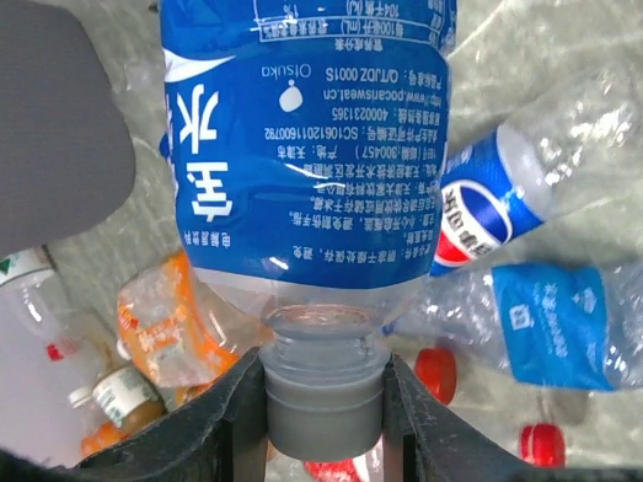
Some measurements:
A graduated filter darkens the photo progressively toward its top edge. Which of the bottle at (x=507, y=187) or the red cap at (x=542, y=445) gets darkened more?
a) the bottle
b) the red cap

a

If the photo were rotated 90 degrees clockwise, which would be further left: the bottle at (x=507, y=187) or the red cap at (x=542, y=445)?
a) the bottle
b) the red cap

b

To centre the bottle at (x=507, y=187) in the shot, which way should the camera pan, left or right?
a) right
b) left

a

